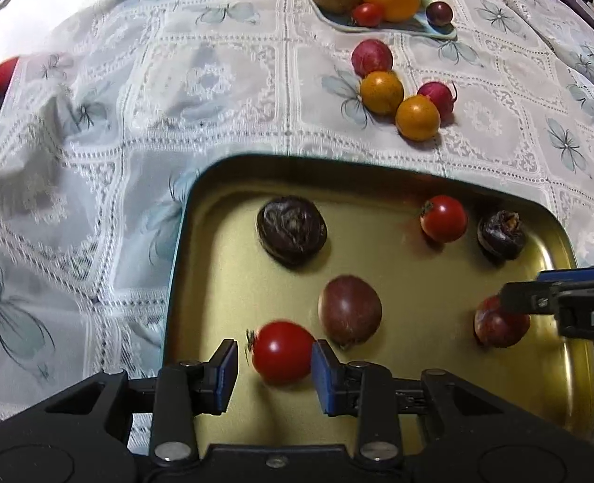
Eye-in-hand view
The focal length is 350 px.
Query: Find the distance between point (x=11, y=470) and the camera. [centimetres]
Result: 3.7
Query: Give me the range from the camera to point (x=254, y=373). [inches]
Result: 7.8
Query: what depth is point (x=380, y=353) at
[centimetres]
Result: 21.5
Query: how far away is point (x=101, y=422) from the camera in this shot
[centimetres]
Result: 6.0
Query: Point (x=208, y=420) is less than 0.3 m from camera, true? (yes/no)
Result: Yes.
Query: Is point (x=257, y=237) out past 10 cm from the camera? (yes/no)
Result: Yes.
